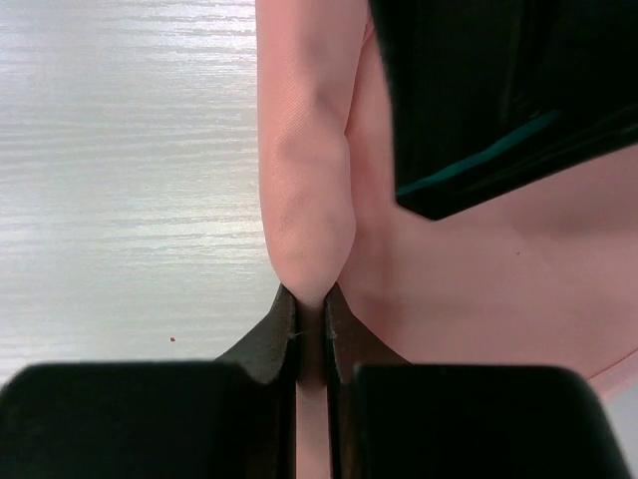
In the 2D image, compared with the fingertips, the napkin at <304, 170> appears higher.
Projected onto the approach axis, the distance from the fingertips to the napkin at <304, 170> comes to 0.02 m.
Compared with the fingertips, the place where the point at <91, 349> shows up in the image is lower.
